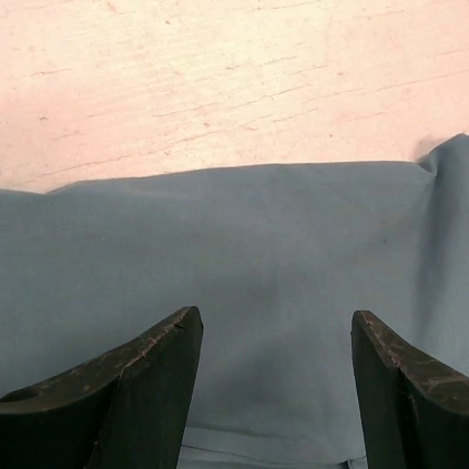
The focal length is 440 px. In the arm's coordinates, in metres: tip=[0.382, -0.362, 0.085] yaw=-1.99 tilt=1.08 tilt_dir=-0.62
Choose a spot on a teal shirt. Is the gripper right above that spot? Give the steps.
Teal shirt: at (276, 244)
Spot straight below the gripper: (234, 325)
Error right in the picture ≈ 0.019 m
Error up in the picture ≈ 0.040 m
Picture right, in the arm's axes = (cos(yaw), sin(yaw)) = (cos(-1.99), sin(-1.99)) = (-0.407, -0.913)
Picture up, in the arm's axes = (-sin(yaw), cos(yaw)) = (0.913, -0.407)
Move = error right · picture right + error up · picture up = 0.019 · (-0.407, -0.913) + 0.040 · (0.913, -0.407) = (0.029, -0.034) m
Goal = tip + move = (0.382, -0.362) + (0.029, -0.034) = (0.411, -0.396) m
Distance to move = √(0.029² + (-0.034)²) = 0.045 m
Lined up (within 0.02 m)? 0.045 ≥ 0.02, so no
